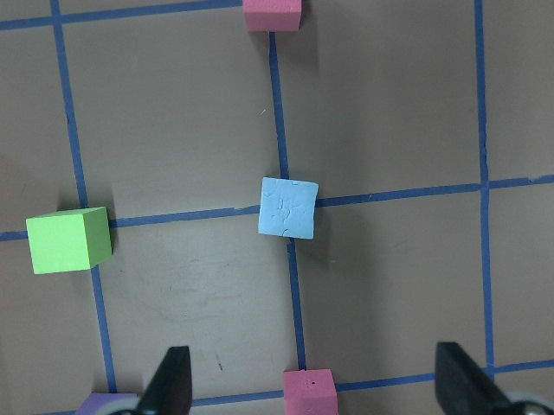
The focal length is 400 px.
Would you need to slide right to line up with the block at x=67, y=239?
No
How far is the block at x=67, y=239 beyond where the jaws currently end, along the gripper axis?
10.2 inches
